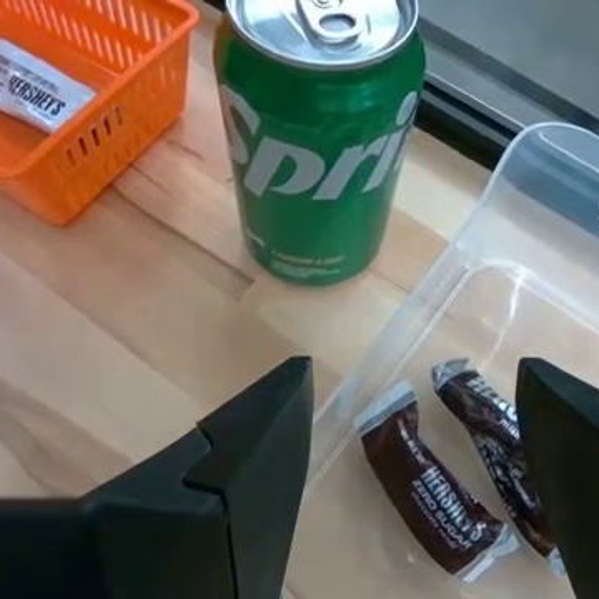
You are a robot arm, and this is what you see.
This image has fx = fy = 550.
the orange basket at (115, 42) lateral displacement from the fingertips (inches)	left by 6
end-effector offset to the dark brown candy bar at (463, 534) (inches)	right by 1, down by 3 and forward by 2
the soda can at (318, 59) lateral offset from the fingertips (inches)	left by 1
gripper-frame up/down to the orange basket at (115, 42) (inches)	up by 3
the soda can at (318, 59) approach depth from the gripper tips (inches)	2
Fingers up or down in cam image for the soda can at (318, 59)	up
